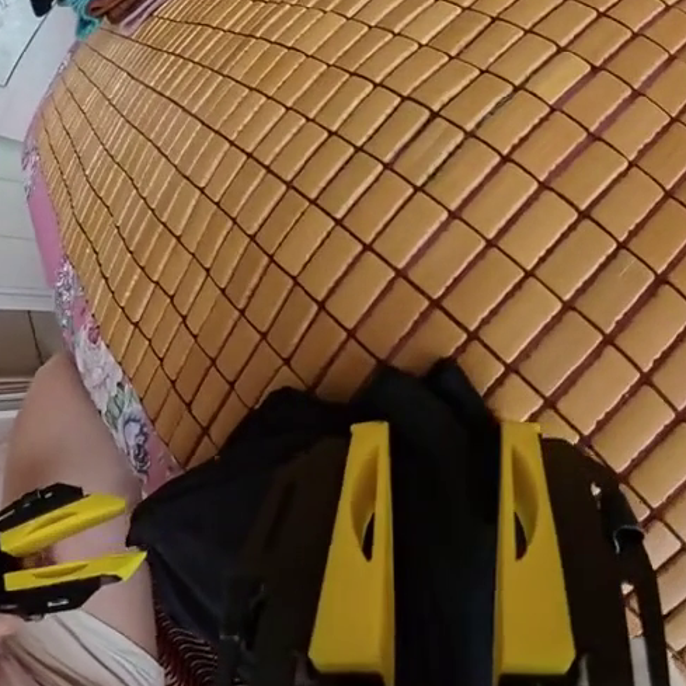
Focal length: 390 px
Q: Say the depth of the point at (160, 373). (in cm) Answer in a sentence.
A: The point at (160, 373) has a depth from the camera of 28.3cm.
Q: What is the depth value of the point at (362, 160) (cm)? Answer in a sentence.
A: The estimated depth of the point at (362, 160) from the camera is 21.0cm.
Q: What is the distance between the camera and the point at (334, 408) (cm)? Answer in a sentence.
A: In this image, the depth of the point at (334, 408) is roughly 19.8cm.
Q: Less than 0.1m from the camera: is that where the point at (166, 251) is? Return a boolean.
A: False
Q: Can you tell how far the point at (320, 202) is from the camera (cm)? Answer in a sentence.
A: From the viewpoint of this photo, the point at (320, 202) is 21.9cm away.
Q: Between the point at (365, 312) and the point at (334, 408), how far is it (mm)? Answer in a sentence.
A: The point at (334, 408) and the point at (365, 312) sit about 51mm from each other.
